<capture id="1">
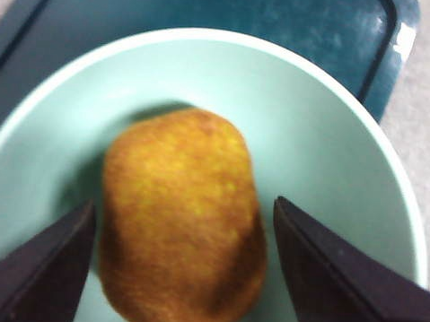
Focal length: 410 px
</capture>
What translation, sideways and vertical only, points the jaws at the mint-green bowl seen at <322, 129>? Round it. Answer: For a straight-on approach to the mint-green bowl seen at <322, 129>, shift the end effector 0.04 meters right and 0.02 meters up.
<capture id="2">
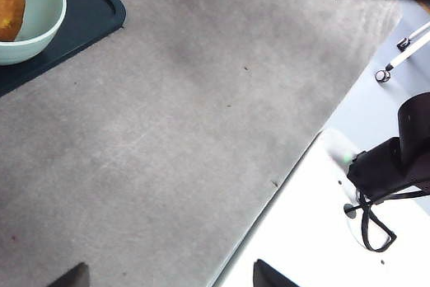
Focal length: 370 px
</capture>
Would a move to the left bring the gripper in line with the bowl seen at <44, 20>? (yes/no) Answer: yes
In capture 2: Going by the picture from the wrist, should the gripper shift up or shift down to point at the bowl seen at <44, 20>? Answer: From the wrist cam's viewpoint, getting the tool on the bowl seen at <44, 20> means going up.
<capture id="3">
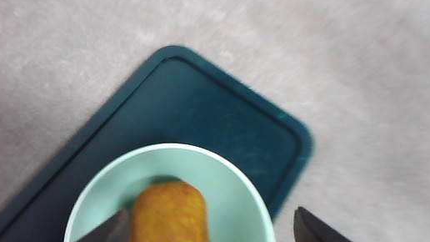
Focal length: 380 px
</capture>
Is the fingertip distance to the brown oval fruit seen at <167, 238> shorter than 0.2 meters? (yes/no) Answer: yes
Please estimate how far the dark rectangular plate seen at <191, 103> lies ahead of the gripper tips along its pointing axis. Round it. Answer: Measured along the approach axis, the fingertips are short of the dark rectangular plate seen at <191, 103> by 0.21 meters.
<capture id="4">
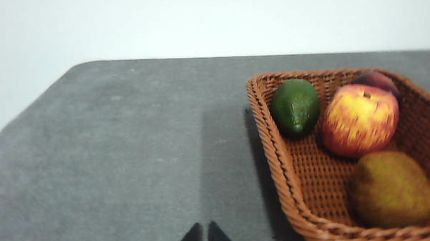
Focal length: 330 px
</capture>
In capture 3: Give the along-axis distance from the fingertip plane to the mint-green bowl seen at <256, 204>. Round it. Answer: Projected onto the approach axis, the distance from the fingertips to the mint-green bowl seen at <256, 204> comes to 0.10 meters.
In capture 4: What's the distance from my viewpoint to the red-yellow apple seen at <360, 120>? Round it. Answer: The photo places the red-yellow apple seen at <360, 120> at a depth of 0.31 meters.
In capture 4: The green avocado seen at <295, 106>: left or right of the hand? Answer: With respect to the fingers, the green avocado seen at <295, 106> is located on the right.
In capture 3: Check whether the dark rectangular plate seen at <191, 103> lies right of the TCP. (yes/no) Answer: no
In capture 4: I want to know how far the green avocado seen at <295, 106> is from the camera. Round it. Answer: Measured from the camera, the green avocado seen at <295, 106> is 0.36 meters away.
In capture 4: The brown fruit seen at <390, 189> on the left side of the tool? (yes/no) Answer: no
